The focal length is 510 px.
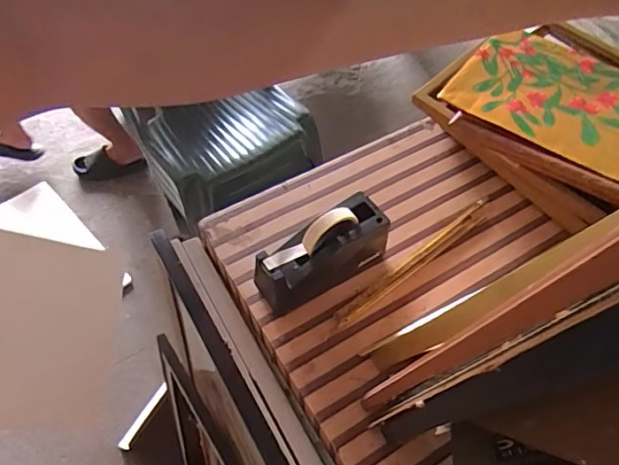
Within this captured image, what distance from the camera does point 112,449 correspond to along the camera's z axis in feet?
4.49

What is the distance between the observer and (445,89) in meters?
0.91

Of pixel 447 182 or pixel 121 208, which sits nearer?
pixel 447 182

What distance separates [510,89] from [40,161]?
1.71 metres

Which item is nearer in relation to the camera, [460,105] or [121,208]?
[460,105]

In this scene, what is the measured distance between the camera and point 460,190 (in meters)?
0.90

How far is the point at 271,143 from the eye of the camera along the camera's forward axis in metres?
1.36

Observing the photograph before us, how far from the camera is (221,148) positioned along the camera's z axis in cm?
133.2

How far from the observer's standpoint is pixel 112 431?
1.39 m

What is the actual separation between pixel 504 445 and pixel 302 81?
1927 mm

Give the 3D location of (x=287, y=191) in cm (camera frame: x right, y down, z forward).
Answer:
(-3.8, -7.1, 89.7)

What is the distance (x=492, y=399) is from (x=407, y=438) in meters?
0.12

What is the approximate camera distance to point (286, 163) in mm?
1359

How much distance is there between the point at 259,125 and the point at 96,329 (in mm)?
816

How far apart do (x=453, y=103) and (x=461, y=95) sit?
2.1cm

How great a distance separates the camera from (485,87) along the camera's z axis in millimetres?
933

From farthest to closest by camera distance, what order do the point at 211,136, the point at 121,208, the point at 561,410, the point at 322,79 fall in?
the point at 322,79 > the point at 121,208 > the point at 211,136 > the point at 561,410

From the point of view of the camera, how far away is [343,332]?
74.3cm

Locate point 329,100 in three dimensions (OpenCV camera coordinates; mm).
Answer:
(86, -545, 2142)

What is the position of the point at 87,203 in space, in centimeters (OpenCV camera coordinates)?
(-81.6, -10.7, 190.6)

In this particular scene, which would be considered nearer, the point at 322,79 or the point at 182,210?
the point at 182,210

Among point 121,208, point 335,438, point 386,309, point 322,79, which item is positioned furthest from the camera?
point 322,79

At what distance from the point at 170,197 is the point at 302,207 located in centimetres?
66.0
